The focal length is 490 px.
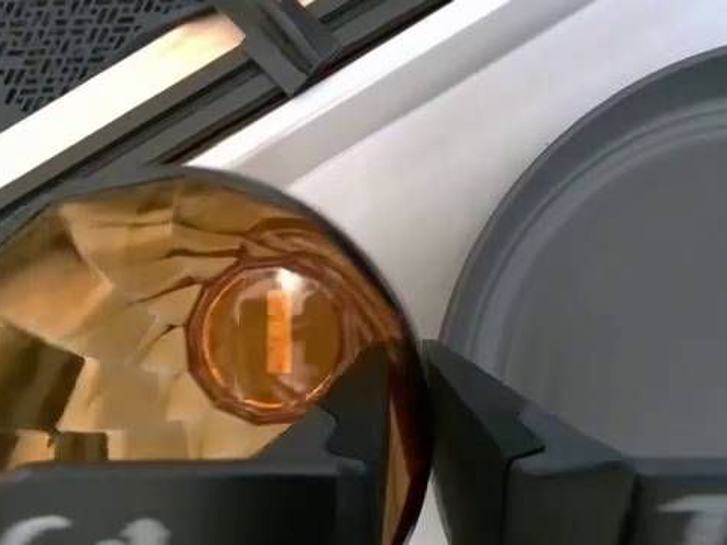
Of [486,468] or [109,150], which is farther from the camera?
[109,150]

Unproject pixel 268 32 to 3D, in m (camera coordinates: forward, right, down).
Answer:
(0.188, -0.036, -0.092)

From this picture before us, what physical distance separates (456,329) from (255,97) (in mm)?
120

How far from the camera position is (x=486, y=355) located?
204 mm

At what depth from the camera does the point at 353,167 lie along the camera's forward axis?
19.7 centimetres

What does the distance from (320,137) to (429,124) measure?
0.144 ft

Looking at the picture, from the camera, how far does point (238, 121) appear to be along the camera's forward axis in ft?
0.654

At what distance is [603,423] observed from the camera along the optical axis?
205 millimetres

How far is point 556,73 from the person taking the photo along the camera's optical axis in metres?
0.194

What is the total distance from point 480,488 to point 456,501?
0.014 m

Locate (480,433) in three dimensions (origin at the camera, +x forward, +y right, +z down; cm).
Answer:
(7.0, 1.7, 2.3)

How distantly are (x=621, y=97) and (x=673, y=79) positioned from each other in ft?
0.068

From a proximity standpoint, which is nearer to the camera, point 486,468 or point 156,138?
point 486,468

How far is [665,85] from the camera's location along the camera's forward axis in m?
0.180

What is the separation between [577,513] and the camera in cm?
4.6

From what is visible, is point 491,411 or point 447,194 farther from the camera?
point 447,194

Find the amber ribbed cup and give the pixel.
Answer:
[173, 348]

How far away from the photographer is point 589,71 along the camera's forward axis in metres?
0.193
